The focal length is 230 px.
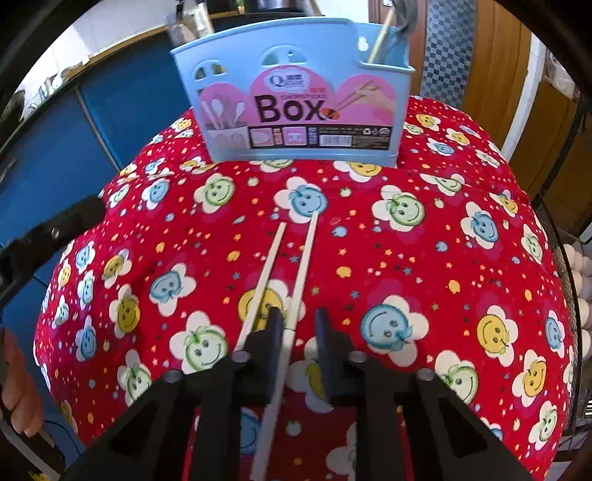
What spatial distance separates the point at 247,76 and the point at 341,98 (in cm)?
7.3

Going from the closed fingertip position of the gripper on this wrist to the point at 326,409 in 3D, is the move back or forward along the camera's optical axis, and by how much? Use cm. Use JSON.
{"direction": "back", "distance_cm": 3.5}

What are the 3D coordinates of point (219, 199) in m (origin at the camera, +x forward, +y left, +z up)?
(0.173, 0.063, 0.047)

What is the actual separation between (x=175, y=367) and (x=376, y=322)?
0.12 meters

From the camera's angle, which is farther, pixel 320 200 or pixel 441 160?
pixel 441 160

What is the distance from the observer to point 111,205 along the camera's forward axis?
0.20 m

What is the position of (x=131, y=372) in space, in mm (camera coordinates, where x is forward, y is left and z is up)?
(109, 112, -78)

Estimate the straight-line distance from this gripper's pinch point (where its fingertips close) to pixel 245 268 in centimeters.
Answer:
4.7

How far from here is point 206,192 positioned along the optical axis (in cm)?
17.7

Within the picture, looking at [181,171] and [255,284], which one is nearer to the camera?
[255,284]

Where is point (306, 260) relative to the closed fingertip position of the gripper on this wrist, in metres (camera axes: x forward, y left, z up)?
(0.012, -0.005, 0.034)

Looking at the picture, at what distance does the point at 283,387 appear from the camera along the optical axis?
10.2cm

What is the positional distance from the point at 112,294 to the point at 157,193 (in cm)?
10.6

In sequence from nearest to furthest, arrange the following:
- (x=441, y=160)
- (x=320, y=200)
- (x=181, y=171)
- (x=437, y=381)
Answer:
(x=437, y=381)
(x=320, y=200)
(x=441, y=160)
(x=181, y=171)

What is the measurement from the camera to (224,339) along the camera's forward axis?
11.9 cm

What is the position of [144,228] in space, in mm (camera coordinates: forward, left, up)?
(177, 143, 27)

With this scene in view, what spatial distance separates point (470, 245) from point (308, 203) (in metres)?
0.13

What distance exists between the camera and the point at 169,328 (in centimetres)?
12.4

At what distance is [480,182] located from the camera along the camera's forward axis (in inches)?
6.87

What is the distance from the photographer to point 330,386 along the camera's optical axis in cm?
6.7

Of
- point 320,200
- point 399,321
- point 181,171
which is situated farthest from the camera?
point 181,171

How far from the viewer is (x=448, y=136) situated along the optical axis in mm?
231

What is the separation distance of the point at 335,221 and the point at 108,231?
23.2 centimetres

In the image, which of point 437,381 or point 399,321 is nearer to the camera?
point 437,381

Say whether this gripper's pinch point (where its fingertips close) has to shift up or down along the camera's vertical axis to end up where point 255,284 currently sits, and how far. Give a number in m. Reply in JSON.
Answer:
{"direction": "up", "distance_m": 0.020}

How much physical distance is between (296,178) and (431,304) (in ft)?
0.45

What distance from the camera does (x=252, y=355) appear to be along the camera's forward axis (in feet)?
0.27
